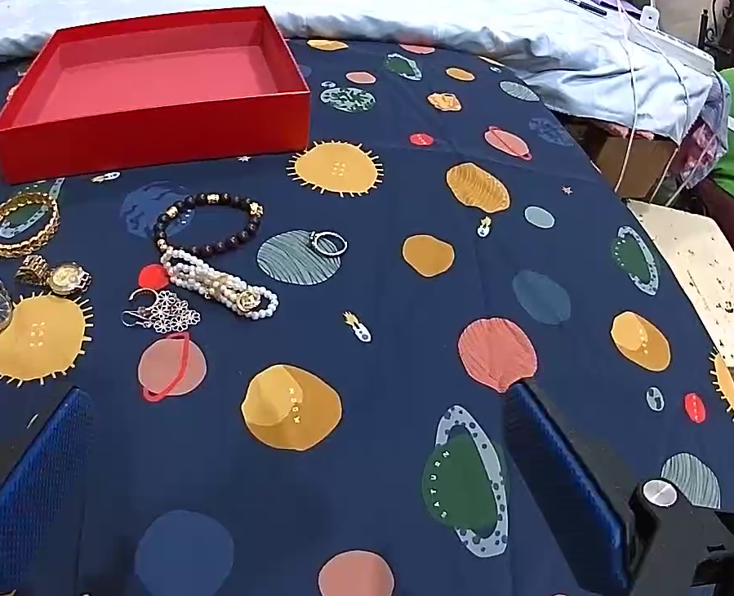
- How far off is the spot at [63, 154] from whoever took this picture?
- That's 30.8 centimeters.
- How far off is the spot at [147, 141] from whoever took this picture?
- That's 32.1 centimeters.
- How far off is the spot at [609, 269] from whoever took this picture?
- That's 33.1 centimeters.
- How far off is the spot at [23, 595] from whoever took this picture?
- That's 14.6 centimeters.
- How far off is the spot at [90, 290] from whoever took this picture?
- That's 26.0 centimeters.
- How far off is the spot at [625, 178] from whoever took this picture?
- That's 75.1 centimeters.
